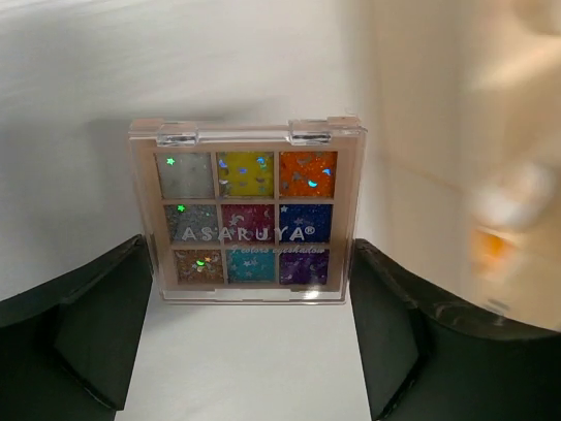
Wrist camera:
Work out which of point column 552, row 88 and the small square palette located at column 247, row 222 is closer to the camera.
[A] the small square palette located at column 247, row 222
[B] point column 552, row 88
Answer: A
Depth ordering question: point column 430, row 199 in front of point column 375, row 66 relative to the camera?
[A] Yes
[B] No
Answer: B
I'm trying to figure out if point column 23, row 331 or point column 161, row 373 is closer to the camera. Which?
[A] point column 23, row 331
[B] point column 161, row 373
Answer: A
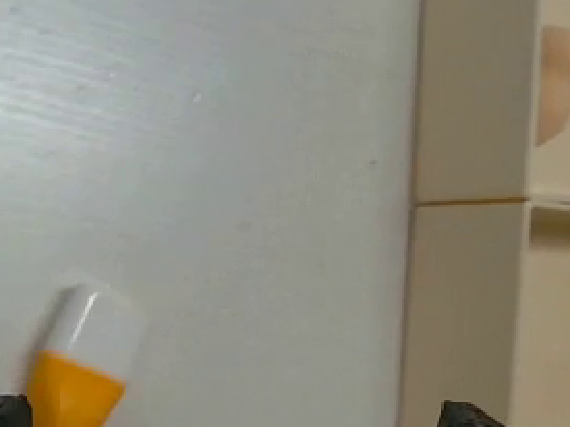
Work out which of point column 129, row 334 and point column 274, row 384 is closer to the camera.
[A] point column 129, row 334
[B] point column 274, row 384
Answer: A
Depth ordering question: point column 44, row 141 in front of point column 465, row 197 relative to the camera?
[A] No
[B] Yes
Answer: B
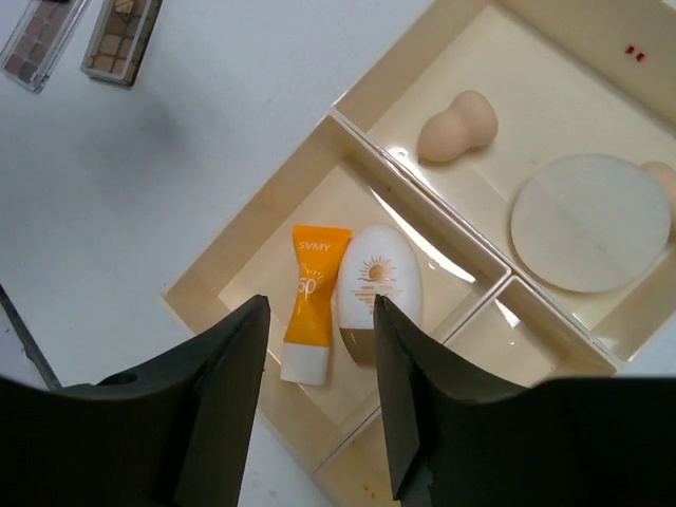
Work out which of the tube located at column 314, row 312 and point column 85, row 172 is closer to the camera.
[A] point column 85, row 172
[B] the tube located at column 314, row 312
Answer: B
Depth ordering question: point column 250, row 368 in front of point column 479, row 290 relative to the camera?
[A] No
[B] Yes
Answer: B
